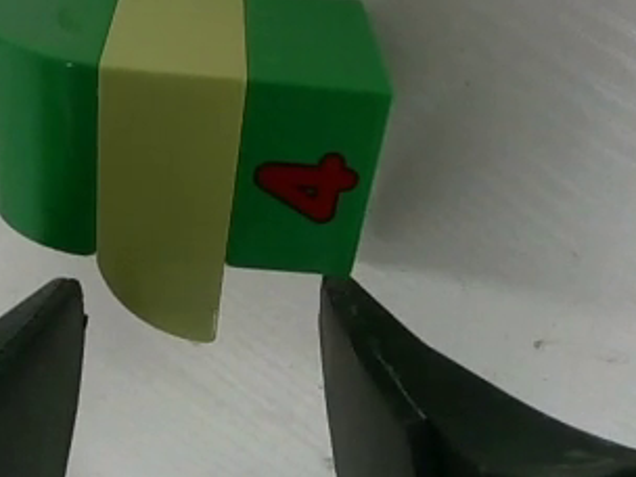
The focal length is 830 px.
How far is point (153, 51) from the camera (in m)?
0.11
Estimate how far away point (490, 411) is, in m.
0.09
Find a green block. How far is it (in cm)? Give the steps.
Location: (321, 95)
Opposite edges: (242, 130), (382, 139)
Size in pixels = sqrt((382 - 242)^2 + (139 - 130)^2) = 140 px
Real size ≈ 1.9 cm
Depth = focal length * real size / size in pixels = 830 * 1.9 / 140 = 11.3 cm
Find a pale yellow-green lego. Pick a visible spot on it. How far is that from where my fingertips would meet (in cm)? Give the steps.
Where the fingertips would meet: at (201, 293), depth ≈ 14.9 cm
Pale yellow-green lego: at (172, 63), depth ≈ 10.9 cm
Ahead = object depth - fingertip depth = 10.9 - 14.9 = -4.0 cm
Right of the fingertips ≈ -0.2 cm
Down from the fingertips ≈ -3.5 cm
Total distance = sqrt(ahead^2 + right^2 + down^2) = sqrt((-4.0)^2 + (-0.2)^2 + (-3.5)^2) = 5.3 cm
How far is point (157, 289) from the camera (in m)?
0.13
